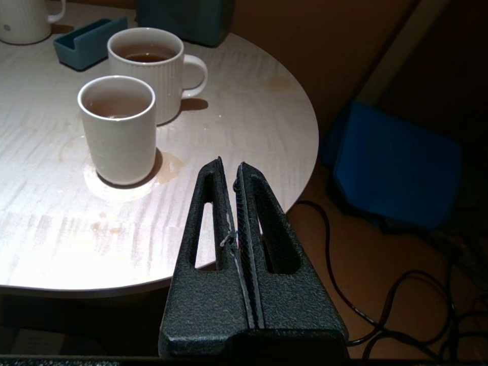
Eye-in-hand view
1. To make 'the cup is ___ the camera than the ribbed white mug' true, which would you put in the blank, closer to or farther from?
closer to
2. Shifting the cup which way, left or right in the camera view, would widen the horizontal gap between it and the ribbed white mug?
right
3. Is `depth(the ribbed white mug) - depth(the cup)` negative or positive?
positive
4. Which of the ribbed white mug or the cup would a right-to-left scan of the image pass over first?
the cup
